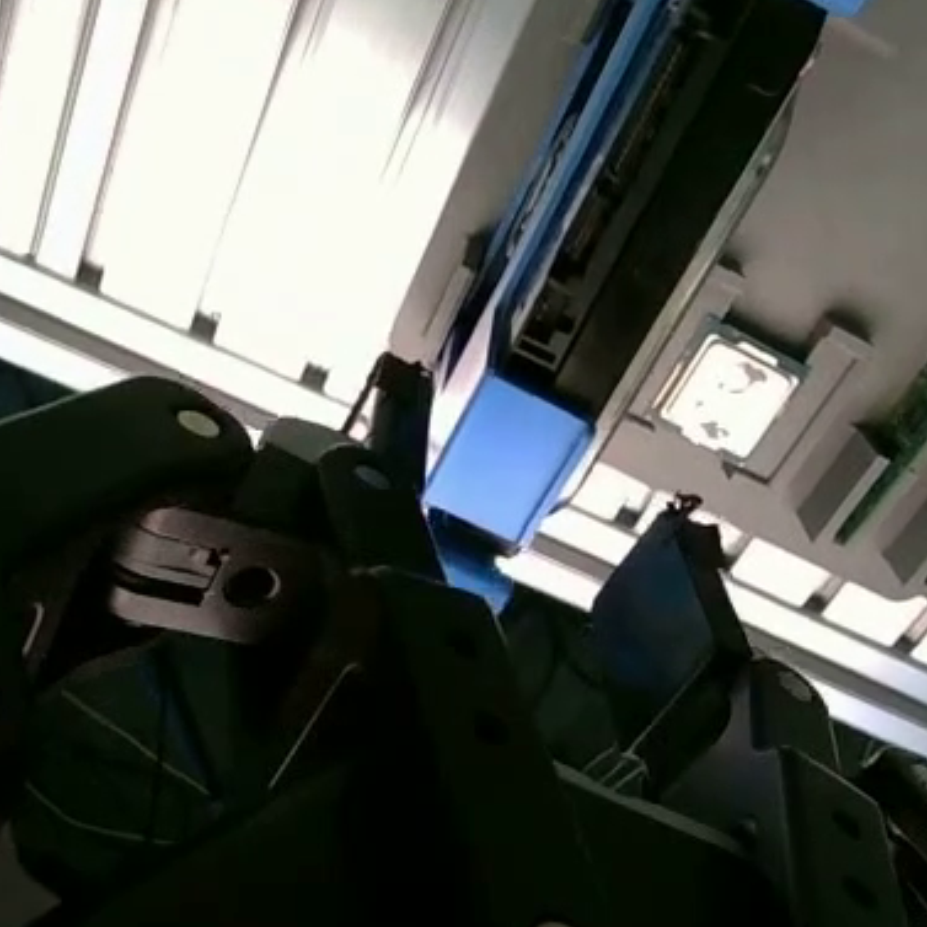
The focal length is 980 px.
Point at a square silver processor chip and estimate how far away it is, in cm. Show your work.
Position in the image: (736, 384)
Opposite edges: (698, 443), (758, 347)
Apparent size = √((758 − 698)² + (443 − 347)²) = 113 px
True size ≈ 3.4 cm
Depth = focal length × true size ÷ apparent size = 980 × 3.4 ÷ 113 = 29.5 cm
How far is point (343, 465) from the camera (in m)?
0.115
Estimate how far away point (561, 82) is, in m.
0.271
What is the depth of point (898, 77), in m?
0.265
